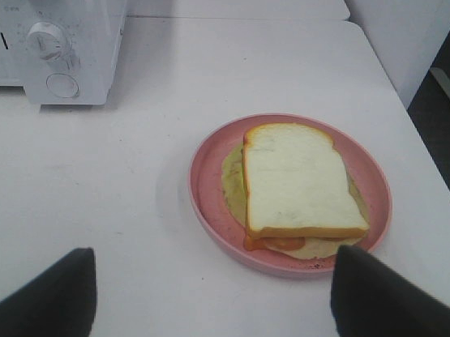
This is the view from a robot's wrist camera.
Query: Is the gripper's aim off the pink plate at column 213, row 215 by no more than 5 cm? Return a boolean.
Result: False
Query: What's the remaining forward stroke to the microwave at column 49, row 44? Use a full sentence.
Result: Depth-wise, along the approach, the microwave at column 49, row 44 lies in front of the fingers by 34.3 cm.
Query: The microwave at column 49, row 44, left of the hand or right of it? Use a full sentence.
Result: For alignment with the microwave at column 49, row 44, the direction of travel is left.
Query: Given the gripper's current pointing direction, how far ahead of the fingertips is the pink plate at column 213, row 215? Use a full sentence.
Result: In the pointing direction, the distance still to close between the jaws and the pink plate at column 213, row 215 is 28.1 cm.
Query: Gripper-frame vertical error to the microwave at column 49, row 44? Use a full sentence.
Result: In the gripper's frame, the microwave at column 49, row 44 sits relative to its pointing line, up or down, at 4.4 cm up.
